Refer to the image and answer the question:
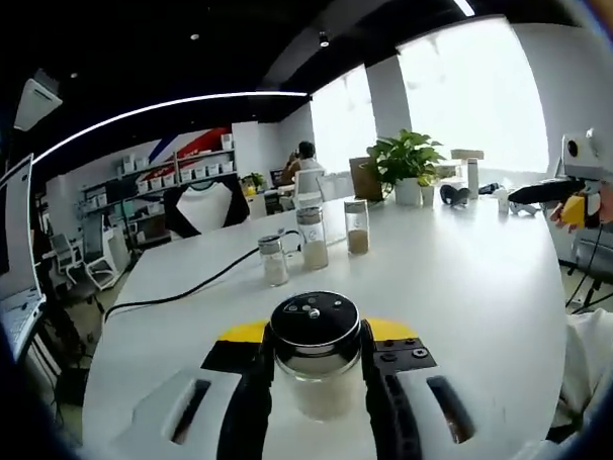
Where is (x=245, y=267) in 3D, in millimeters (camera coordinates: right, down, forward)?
(-148, 90, 492)

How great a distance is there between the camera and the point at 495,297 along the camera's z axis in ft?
0.698

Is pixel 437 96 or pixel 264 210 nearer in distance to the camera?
pixel 437 96

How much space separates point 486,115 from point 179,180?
5371 millimetres

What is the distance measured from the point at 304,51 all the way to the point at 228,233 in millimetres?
2858

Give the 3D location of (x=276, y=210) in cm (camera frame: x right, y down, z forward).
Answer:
(-45.6, -29.2, 321.6)

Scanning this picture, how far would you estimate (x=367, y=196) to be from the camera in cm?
112.6

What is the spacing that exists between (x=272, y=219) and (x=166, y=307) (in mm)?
725

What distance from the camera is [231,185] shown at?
1122mm

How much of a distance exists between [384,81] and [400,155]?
2.358 meters

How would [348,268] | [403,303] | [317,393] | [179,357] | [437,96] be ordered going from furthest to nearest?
[437,96]
[348,268]
[403,303]
[179,357]
[317,393]

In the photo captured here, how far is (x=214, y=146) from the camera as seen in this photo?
446.3 cm

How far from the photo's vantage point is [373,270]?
1.286 ft

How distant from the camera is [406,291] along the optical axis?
0.990 feet

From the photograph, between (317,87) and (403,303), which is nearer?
(403,303)

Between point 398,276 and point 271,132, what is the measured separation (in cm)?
546.3

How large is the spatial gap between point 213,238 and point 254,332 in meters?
0.815

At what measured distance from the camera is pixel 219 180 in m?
1.101

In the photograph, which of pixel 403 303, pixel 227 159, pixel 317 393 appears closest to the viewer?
pixel 317 393

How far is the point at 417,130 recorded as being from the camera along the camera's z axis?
7.292 ft

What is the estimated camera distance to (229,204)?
1.091m

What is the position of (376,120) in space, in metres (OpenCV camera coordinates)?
(0.996, -1.580, 2.660)

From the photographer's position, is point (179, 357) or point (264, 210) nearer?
point (179, 357)
